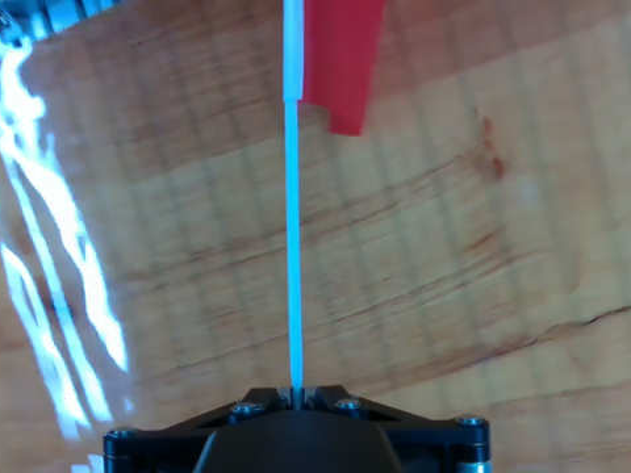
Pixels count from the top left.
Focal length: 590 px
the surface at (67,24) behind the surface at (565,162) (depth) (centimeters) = 10.1
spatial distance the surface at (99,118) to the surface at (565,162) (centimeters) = 42.3
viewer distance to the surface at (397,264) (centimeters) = 51.8
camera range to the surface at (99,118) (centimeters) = 57.6
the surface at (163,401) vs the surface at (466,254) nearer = surface at (466,254)
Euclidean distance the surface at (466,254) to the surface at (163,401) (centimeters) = 32.9
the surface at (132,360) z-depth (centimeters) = 59.5
